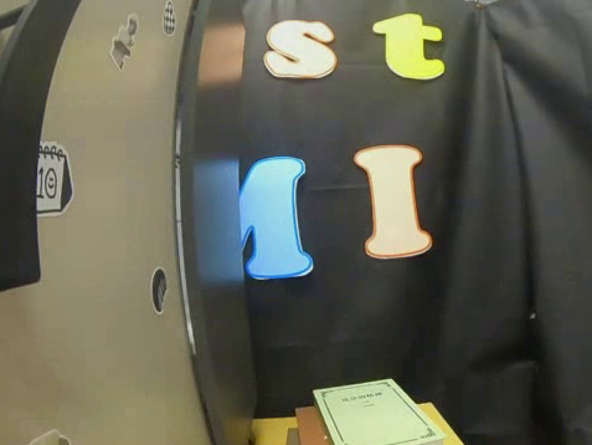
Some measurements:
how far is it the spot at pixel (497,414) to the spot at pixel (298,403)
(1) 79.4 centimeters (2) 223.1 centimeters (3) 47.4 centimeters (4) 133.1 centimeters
3

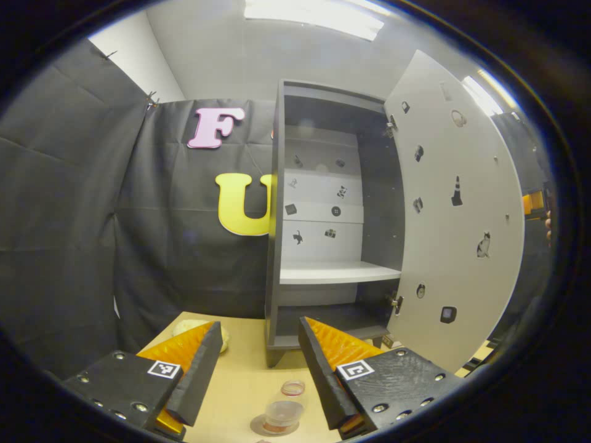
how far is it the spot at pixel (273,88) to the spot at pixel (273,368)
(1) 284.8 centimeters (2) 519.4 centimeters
1

